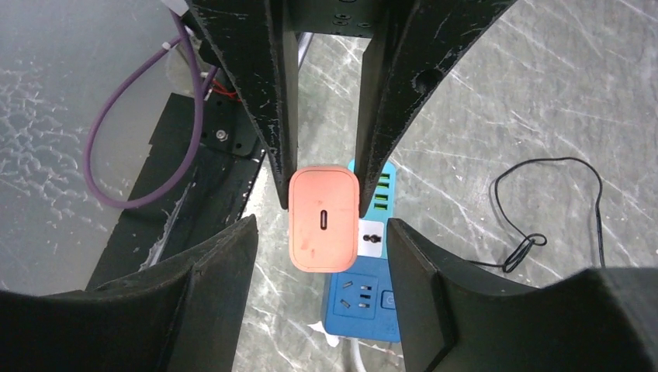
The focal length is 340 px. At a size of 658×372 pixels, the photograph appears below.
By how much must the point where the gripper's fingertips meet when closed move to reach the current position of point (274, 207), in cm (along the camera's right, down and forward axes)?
(-5.9, 0.6, 20.9)

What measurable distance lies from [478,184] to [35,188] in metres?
0.477

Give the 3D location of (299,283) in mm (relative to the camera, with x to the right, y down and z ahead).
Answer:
(-36, 100, 340)

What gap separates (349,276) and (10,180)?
382 millimetres

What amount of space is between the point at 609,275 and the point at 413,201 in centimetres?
33.2

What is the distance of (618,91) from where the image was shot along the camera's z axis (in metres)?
0.398

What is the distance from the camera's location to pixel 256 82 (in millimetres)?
98

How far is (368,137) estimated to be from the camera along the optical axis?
4.64 inches

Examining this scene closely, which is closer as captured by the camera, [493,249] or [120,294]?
[120,294]

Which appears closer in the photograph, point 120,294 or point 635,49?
point 120,294

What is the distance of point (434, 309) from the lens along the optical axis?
0.081 m

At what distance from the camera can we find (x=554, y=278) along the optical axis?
0.344 meters

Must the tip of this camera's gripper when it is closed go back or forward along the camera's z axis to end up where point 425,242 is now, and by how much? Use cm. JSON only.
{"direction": "back", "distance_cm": 3.9}

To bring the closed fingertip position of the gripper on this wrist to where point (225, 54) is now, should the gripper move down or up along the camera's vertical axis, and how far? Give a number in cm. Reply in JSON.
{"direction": "up", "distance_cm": 5.3}

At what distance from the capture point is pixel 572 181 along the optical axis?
36.9 centimetres

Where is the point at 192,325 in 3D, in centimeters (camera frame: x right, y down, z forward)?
(-3.6, 3.6, 8.4)

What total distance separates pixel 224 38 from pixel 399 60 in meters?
0.045

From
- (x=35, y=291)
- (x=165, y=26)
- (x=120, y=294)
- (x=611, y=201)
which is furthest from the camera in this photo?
(x=165, y=26)

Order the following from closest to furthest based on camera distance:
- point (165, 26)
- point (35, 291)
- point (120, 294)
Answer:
point (120, 294), point (35, 291), point (165, 26)

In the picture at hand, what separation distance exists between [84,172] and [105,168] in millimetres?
21

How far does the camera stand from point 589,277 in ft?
0.124

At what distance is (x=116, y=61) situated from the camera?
39.4cm

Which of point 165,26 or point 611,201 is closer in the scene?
point 611,201

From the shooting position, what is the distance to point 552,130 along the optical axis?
384 mm

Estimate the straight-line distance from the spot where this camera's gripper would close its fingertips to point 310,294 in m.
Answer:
0.210

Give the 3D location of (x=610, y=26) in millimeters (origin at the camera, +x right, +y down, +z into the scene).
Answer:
(347, -199, 420)

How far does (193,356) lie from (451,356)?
6.3cm
